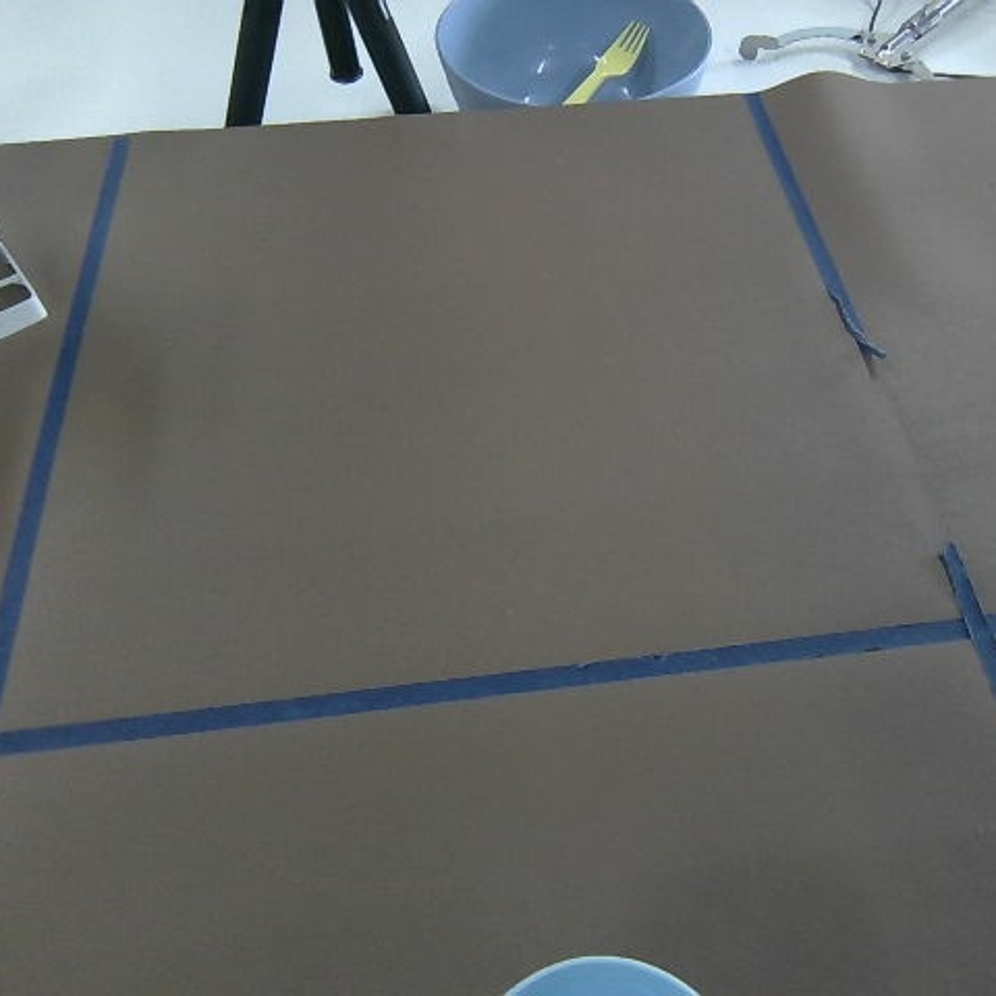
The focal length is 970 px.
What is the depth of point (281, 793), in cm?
36.1
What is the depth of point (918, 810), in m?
0.360
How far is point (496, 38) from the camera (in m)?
0.727
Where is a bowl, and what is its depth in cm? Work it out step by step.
Pixel: (511, 52)
Opposite edges: (440, 54), (708, 54)
Apparent size = 708 - 440 = 268 px
Real size ≈ 18.9 cm
Depth = focal length · real size / apparent size = 970 · 18.9 / 268 = 68.4 cm
